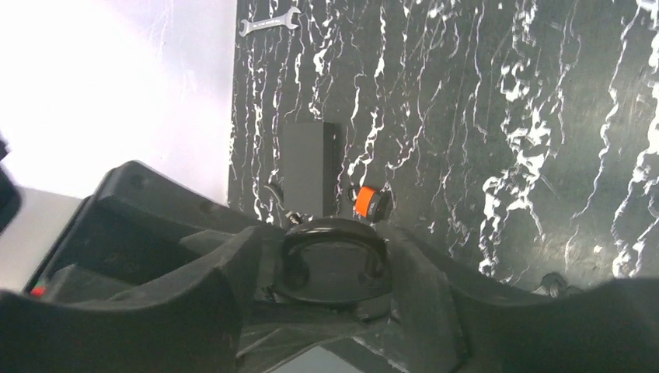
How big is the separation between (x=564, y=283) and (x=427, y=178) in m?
0.199

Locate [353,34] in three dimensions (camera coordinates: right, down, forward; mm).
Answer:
(36, -243, 524)

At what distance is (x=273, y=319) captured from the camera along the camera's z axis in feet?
0.452

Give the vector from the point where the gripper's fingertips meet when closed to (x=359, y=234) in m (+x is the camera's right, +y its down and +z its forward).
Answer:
(0.012, -0.003, -0.030)

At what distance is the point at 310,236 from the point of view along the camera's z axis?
0.386ft

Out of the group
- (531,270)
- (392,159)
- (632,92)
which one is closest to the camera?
(632,92)

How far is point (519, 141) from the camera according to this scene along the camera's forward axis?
0.387m

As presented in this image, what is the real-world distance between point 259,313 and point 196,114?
2.369ft

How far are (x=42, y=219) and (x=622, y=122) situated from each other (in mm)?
855

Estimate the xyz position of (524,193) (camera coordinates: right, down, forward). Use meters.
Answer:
(0.226, 0.004, 0.389)

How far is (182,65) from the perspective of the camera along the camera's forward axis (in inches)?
28.23

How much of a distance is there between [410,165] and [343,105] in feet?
0.507

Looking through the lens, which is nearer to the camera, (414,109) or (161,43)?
(414,109)

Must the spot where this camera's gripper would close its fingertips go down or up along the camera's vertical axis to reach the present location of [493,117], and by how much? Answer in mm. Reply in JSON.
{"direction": "up", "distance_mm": 106}

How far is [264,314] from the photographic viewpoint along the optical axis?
138mm

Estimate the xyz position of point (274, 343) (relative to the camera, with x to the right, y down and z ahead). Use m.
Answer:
(-0.025, 0.071, 0.154)

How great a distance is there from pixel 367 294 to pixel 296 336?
4.0cm

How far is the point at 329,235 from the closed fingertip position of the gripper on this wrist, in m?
0.032

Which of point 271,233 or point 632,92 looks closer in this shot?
point 271,233

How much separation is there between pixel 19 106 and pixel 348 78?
1.758 feet

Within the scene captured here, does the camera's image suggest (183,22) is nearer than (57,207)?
No

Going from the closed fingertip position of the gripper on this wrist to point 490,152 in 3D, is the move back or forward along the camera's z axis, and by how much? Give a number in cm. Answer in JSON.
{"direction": "forward", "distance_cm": 26.0}

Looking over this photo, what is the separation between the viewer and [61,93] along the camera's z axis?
57.7 cm

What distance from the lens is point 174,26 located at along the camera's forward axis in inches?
27.14

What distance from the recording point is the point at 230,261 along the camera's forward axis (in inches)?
4.22

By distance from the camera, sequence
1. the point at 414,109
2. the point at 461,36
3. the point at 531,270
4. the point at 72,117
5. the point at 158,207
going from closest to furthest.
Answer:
the point at 158,207 → the point at 531,270 → the point at 461,36 → the point at 414,109 → the point at 72,117

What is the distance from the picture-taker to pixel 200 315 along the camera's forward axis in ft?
0.271
